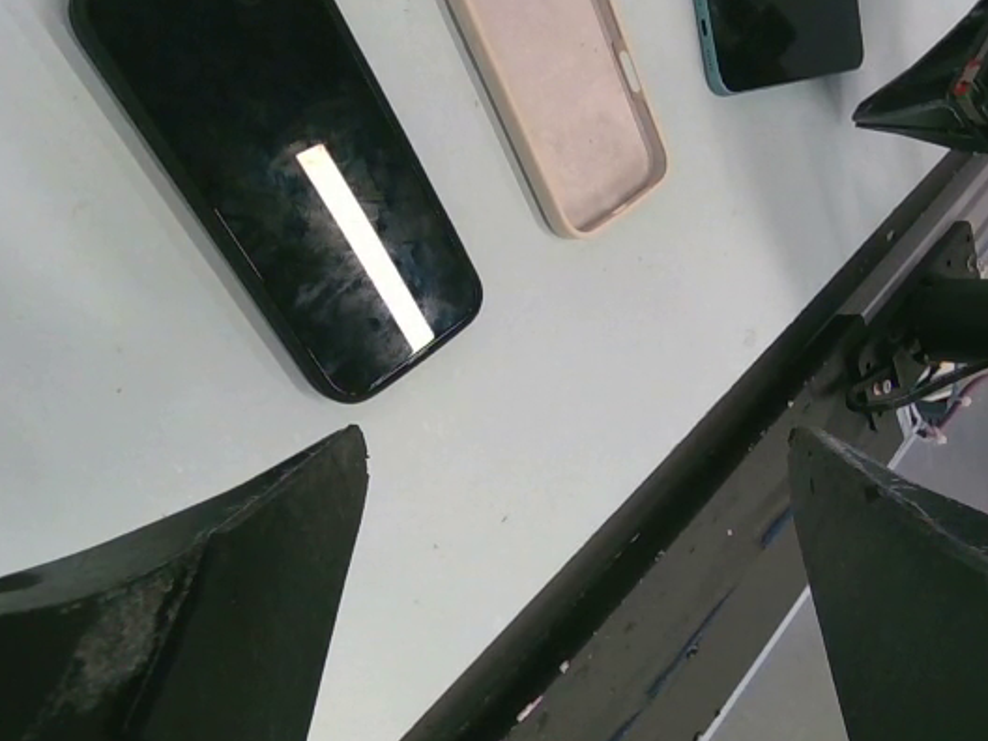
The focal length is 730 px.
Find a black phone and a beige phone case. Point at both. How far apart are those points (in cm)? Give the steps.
Black phone: at (216, 36), depth ≈ 22.2 cm
Beige phone case: at (532, 12), depth ≈ 30.6 cm
Offset in the image plane ≈ 10.3 cm
Depth offset = 30.6 - 22.2 = 8.4 cm
Total distance = sqrt(offset in the image plane^2 + depth offset^2) = sqrt(10.3^2 + 8.4^2) = 13.3 cm
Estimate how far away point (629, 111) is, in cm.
34.8
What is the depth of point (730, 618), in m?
0.429
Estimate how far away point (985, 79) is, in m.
0.365
